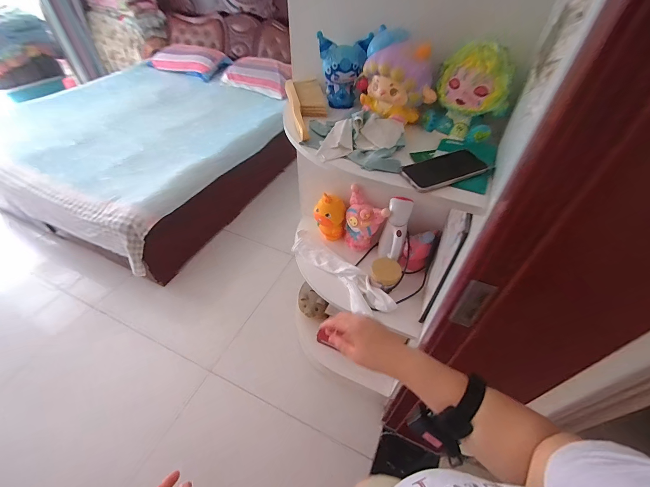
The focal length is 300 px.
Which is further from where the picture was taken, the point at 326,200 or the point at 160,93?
the point at 160,93

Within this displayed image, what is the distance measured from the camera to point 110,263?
1.710 m

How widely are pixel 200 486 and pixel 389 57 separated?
1.686 meters

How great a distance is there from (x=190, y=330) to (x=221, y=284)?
303 mm

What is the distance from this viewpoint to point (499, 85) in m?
0.582

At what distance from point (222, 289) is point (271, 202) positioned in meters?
0.599

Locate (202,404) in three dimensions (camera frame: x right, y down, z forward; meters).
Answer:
(-0.561, 0.741, 1.371)

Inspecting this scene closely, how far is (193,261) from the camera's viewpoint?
1796 millimetres

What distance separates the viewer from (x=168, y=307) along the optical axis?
166.0 centimetres

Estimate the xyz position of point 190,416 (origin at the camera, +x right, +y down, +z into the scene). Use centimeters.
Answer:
(-59.9, 77.3, 133.7)

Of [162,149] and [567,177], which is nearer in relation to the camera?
[567,177]

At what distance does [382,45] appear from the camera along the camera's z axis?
64.3 centimetres

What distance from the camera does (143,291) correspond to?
168.4 cm

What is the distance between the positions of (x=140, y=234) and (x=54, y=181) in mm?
622

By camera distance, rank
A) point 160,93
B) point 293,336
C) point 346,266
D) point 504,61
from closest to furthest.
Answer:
1. point 504,61
2. point 346,266
3. point 293,336
4. point 160,93

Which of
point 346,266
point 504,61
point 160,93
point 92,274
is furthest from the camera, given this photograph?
point 160,93

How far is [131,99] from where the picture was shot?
2.237m

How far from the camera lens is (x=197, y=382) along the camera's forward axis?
1391 millimetres

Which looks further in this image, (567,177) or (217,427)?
(217,427)

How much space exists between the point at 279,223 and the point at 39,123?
5.655 feet

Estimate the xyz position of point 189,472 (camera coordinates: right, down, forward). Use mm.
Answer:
(-570, 965, 1260)

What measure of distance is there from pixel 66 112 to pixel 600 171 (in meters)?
2.831

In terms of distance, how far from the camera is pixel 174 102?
2231 millimetres
